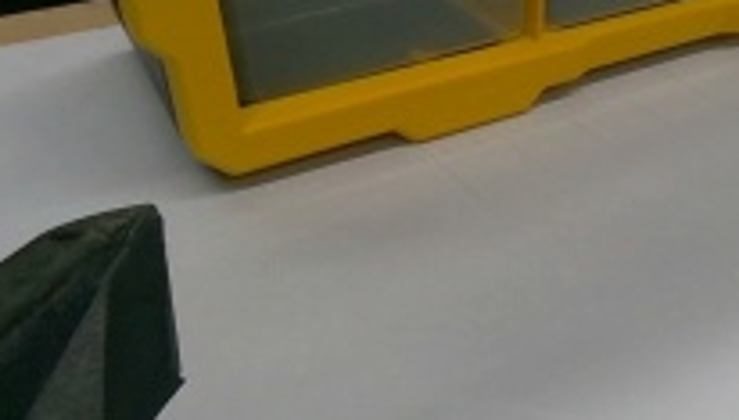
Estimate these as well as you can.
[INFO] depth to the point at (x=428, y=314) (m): 0.217
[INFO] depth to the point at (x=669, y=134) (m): 0.286
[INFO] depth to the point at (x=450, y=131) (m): 0.295
